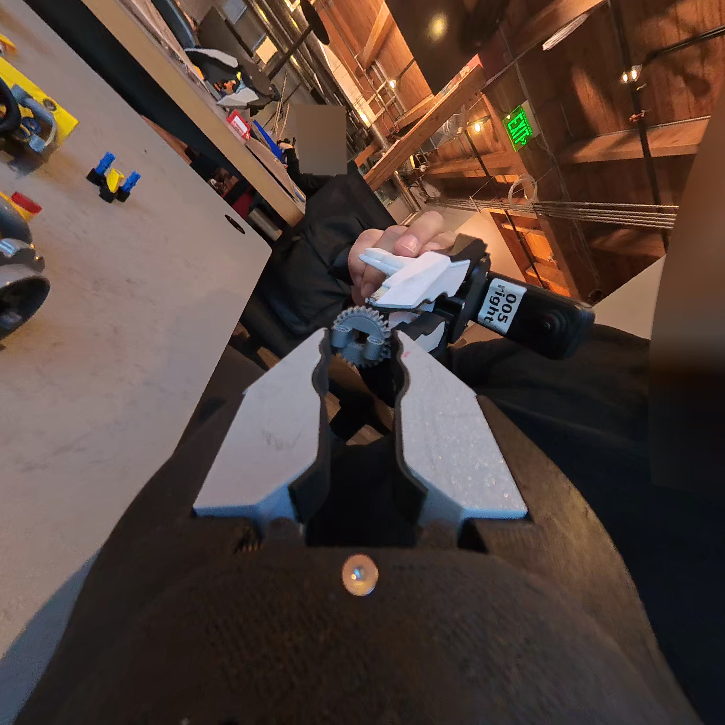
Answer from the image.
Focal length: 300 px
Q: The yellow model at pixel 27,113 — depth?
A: The estimated depth of the yellow model at pixel 27,113 from the camera is 16.7 centimeters.
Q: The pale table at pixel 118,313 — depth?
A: The estimated depth of the pale table at pixel 118,313 from the camera is 15.1 centimeters.
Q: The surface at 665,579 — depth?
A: The estimated depth of the surface at 665,579 from the camera is 16.6 centimeters.
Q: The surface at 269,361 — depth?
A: The estimated depth of the surface at 269,361 from the camera is 142.4 centimeters.
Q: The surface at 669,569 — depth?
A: The estimated depth of the surface at 669,569 from the camera is 16.9 centimeters.
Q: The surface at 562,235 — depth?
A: The estimated depth of the surface at 562,235 from the camera is 410.5 centimeters.
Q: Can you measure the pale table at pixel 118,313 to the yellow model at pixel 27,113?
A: The estimated distance from the yellow model at pixel 27,113 to the pale table at pixel 118,313 is 12.9 centimeters.
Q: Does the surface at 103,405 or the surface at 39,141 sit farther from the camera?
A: Of the surface at 103,405 and the surface at 39,141, the one with the larger depth is the surface at 39,141.
